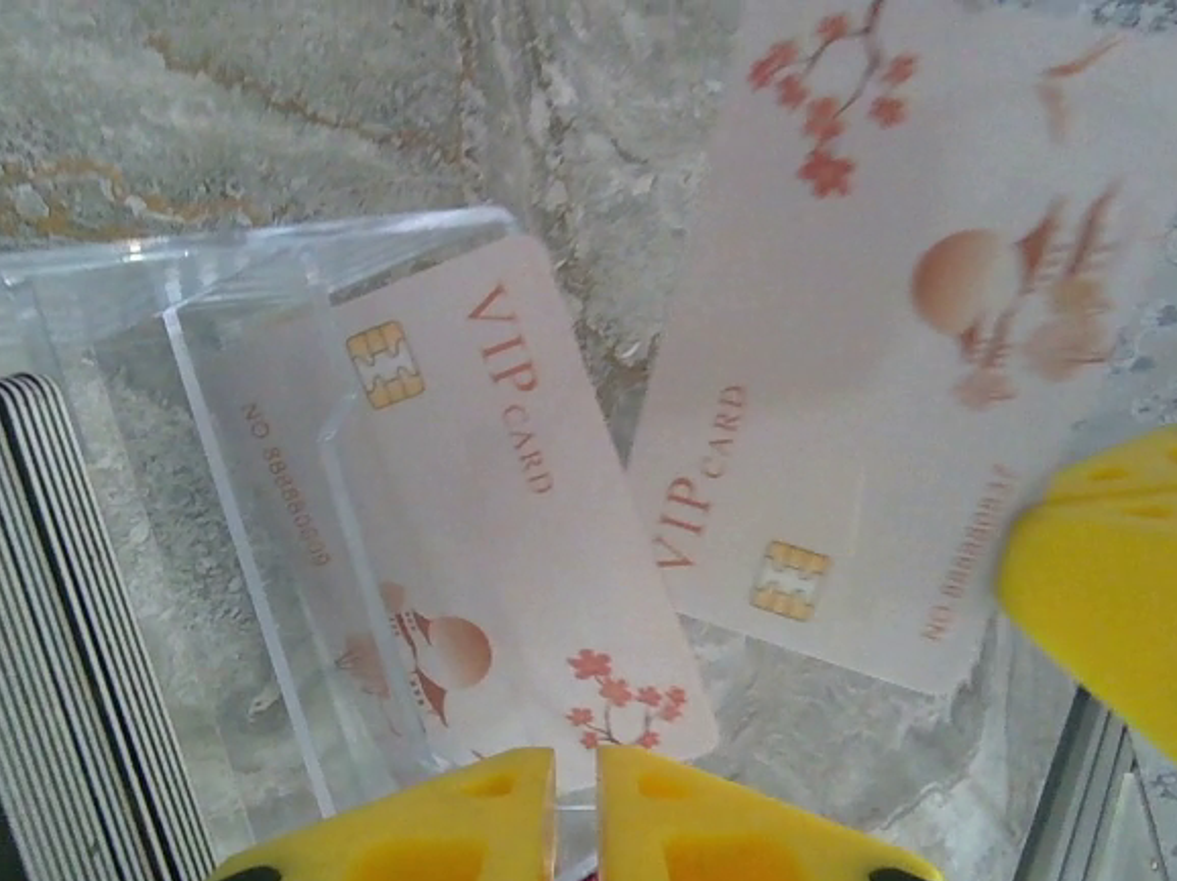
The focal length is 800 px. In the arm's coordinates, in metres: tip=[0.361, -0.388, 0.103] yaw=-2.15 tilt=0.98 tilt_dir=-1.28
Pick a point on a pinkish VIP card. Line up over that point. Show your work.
Pinkish VIP card: at (945, 188)
Going straight down, the gripper lands at: (269, 748)
Error right in the picture ≈ 0.022 m
Error up in the picture ≈ 0.069 m
Picture right, in the arm's axes = (cos(yaw), sin(yaw)) = (cos(-2.15), sin(-2.15)) = (-0.547, -0.837)
Picture up, in the arm's axes = (-sin(yaw), cos(yaw)) = (0.837, -0.547)
Move = error right × picture right + error up × picture up = 0.022 × (-0.547, -0.837) + 0.069 × (0.837, -0.547) = (0.046, -0.056) m
New position = tip + move = (0.361, -0.388) + (0.046, -0.056) = (0.407, -0.444) m
Distance to move = √(0.046² + (-0.056)²) = 0.072 m
Lined up already (within 0.02 m)? 0.072 ≥ 0.02, so no
